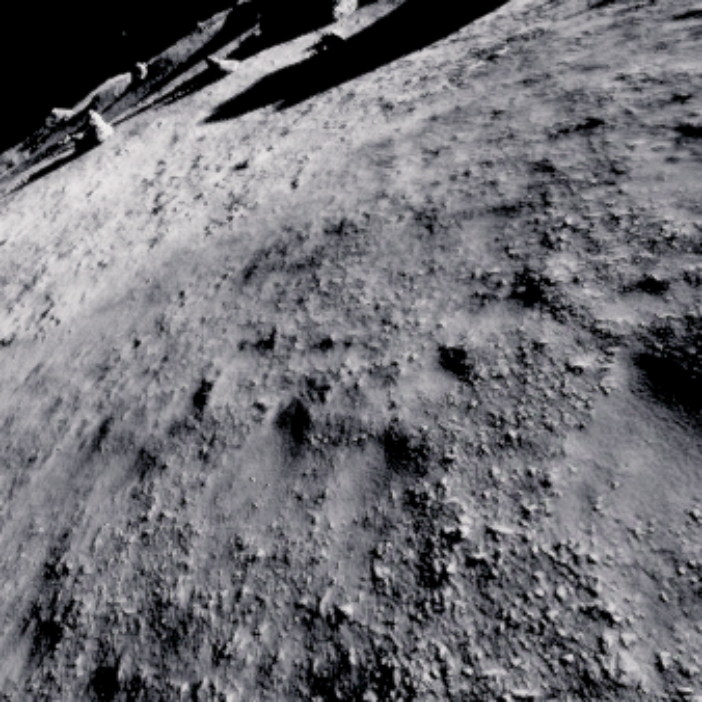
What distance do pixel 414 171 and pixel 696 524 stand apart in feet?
30.8

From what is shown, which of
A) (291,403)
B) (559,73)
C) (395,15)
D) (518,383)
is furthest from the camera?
(395,15)

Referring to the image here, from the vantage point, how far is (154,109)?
40.6 m

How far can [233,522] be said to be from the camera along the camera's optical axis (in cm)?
698

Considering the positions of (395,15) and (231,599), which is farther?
(395,15)

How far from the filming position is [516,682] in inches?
166

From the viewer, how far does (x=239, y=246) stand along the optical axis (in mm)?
14440

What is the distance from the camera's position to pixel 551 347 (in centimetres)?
613

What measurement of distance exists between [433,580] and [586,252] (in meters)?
3.80

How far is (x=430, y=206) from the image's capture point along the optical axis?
10471 mm

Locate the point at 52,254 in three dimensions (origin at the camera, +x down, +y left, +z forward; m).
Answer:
(-3.42, 10.09, 22.76)

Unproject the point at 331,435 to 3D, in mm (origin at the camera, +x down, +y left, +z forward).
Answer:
(802, 190, 7137)

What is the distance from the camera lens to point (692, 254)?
596cm

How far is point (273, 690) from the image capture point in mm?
5247

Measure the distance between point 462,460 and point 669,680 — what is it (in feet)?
7.51

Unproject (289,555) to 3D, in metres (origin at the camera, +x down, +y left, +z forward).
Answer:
(1.69, 0.51, 6.18)

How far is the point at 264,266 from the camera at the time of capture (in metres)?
12.5

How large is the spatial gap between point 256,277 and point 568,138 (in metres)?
6.00

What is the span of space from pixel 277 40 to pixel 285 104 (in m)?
16.8

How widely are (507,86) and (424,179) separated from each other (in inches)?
173

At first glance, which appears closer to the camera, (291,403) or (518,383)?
(518,383)

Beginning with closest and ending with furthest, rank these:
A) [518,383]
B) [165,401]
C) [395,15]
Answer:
[518,383], [165,401], [395,15]

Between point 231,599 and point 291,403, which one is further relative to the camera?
point 291,403
